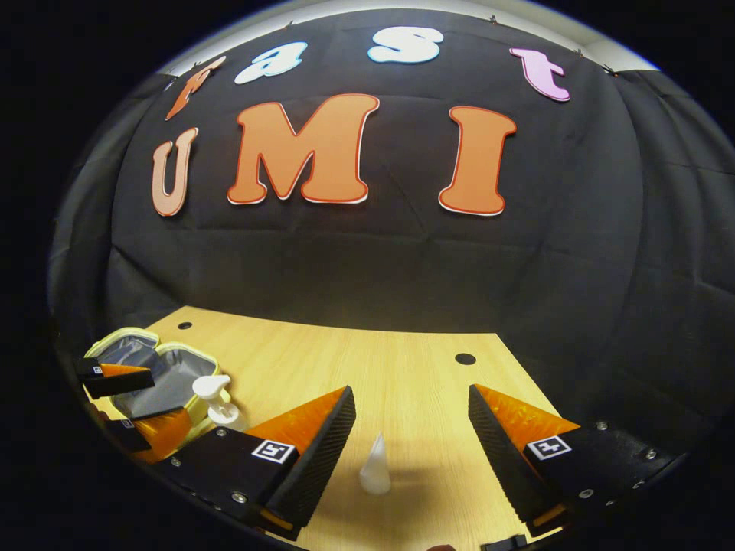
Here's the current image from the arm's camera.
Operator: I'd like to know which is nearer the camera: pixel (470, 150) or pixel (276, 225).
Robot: Pixel (470, 150)
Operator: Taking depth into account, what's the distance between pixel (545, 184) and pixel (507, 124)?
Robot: Approx. 19.6 cm
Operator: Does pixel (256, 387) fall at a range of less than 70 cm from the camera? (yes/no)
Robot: Yes
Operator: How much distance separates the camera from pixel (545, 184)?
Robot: Approx. 44.7 cm
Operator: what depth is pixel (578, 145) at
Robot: Approx. 37.7 cm
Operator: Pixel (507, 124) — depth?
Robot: Approx. 39.7 cm
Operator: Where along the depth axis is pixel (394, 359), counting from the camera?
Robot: Approx. 52.9 cm
